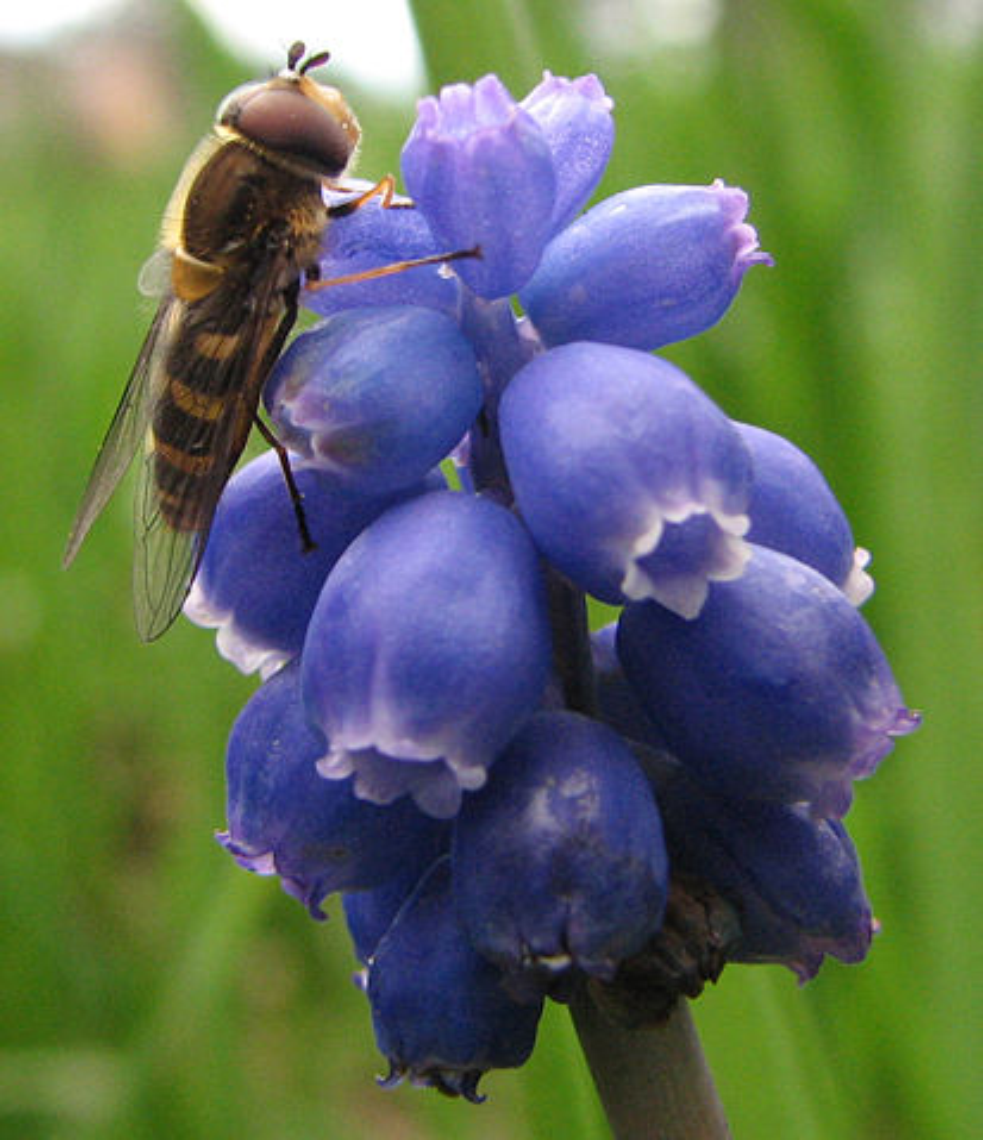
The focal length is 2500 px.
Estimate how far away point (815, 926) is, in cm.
4.3
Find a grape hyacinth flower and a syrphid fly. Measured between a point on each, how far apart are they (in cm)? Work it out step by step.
Grape hyacinth flower: at (489, 589), depth ≈ 4.0 cm
Syrphid fly: at (222, 320), depth ≈ 5.0 cm
Difference in the image plane ≈ 0.8 cm
Depth difference = 5.0 - 4.0 = 1.0 cm
Straight-line distance = sqrt(difference in the image plane^2 + depth difference^2) = sqrt(0.8^2 + 1.0^2) = 1.3 cm
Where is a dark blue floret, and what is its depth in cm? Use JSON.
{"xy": [310, 807], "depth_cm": 4.3}
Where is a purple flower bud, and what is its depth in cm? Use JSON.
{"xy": [427, 650], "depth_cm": 4.0}
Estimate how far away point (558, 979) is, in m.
0.04
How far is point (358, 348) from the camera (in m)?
0.04
